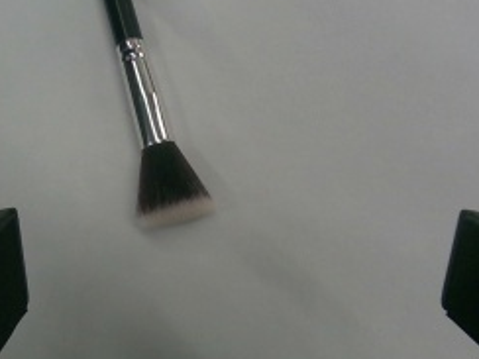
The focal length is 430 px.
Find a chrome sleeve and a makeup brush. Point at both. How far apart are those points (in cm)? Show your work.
Chrome sleeve: pixel (154, 130), depth ≈ 17.9 cm
Makeup brush: pixel (173, 197), depth ≈ 16.9 cm
Difference in the image plane ≈ 2.9 cm
Depth difference = 17.9 - 16.9 = 1.0 cm
Total distance = √(difference in the image plane² + depth difference²) = √(2.9² + 1.0²) = 3.1 cm
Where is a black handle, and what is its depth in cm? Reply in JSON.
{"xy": [114, 0], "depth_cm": 18.3}
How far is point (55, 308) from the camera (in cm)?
17.1
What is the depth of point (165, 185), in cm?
16.9
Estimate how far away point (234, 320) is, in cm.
16.9
